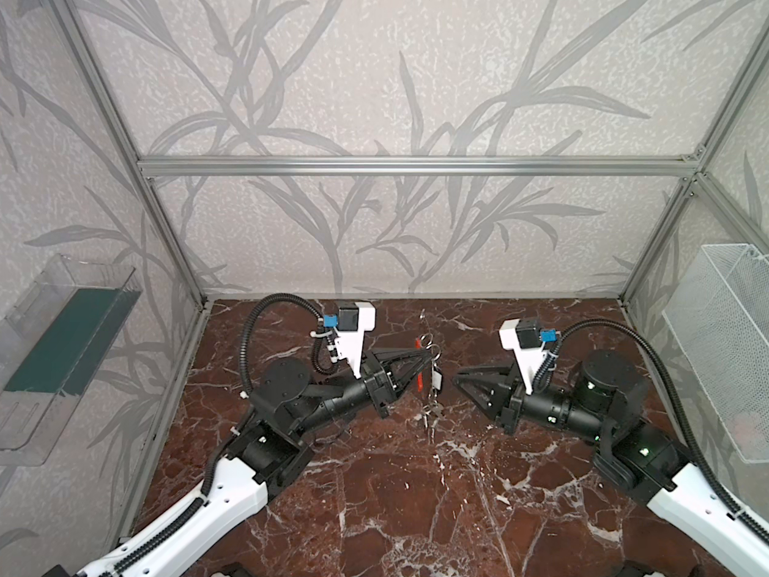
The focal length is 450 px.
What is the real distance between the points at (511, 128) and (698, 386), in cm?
62.1
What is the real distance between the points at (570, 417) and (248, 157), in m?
0.829
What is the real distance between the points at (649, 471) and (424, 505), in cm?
48.1
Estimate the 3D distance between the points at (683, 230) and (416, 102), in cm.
69.4
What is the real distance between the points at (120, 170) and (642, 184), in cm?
114.8
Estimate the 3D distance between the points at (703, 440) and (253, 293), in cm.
117.3
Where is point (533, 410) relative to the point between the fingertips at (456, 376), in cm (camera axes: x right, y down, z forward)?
9.1, 3.8, -6.1
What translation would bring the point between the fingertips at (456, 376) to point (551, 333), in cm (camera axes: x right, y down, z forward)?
10.3, -6.0, -9.4
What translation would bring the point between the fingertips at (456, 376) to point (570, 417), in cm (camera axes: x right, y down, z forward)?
13.1, 4.4, -8.0
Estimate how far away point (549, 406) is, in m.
0.570
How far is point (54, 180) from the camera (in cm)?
76.2
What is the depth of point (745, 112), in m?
0.866
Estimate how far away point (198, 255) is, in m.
1.176
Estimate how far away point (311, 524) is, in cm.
85.5
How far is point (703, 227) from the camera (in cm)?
99.4
